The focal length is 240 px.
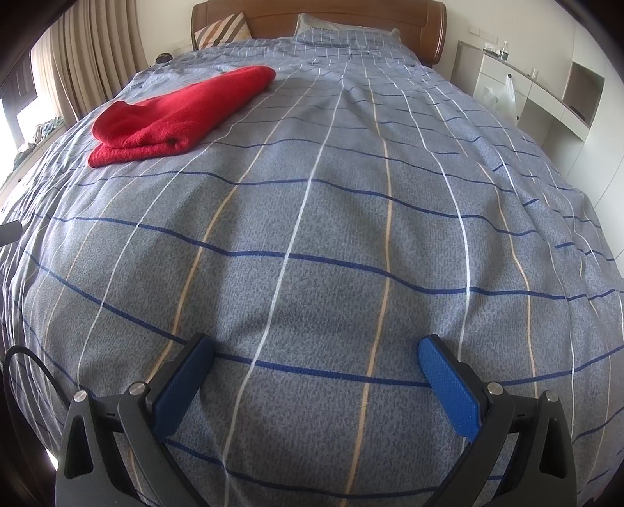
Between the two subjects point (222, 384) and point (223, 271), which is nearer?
point (222, 384)

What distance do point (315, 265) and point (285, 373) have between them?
5.0 cm

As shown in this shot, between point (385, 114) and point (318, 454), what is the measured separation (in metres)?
0.31

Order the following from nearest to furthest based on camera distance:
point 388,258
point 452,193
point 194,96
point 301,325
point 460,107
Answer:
point 301,325, point 388,258, point 452,193, point 194,96, point 460,107

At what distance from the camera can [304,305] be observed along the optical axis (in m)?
0.10

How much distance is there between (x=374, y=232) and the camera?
123 millimetres

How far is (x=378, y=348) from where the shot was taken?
3.62 inches

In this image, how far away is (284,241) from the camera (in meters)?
0.12

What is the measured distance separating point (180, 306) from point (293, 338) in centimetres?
5.3

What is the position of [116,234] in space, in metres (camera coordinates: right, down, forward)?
(-0.124, -0.020, 0.111)

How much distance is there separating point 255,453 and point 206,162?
0.18 m

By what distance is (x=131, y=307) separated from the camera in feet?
0.30

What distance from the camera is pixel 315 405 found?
7.8cm

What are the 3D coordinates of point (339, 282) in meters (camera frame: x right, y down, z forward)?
(0.011, 0.007, 0.106)

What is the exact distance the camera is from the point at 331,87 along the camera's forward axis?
28.2cm

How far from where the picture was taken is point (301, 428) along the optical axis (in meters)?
0.07

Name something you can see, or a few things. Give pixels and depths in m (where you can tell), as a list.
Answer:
- plastic bag [499, 94]
- red garment [175, 113]: 0.163 m

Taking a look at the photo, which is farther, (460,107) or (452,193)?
(460,107)
